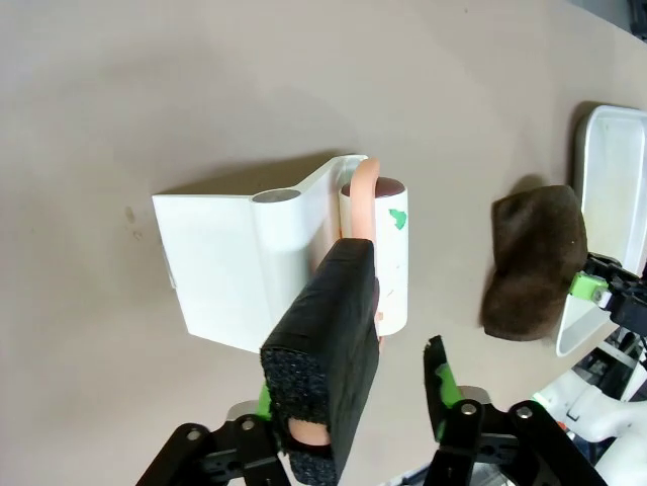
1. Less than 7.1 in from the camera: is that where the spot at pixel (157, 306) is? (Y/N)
N
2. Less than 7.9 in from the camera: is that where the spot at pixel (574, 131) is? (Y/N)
N
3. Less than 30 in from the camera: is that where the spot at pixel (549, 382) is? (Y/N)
Y
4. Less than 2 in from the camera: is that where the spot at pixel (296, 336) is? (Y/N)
N
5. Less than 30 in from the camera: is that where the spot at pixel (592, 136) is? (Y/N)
Y
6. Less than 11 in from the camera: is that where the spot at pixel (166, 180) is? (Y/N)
Y
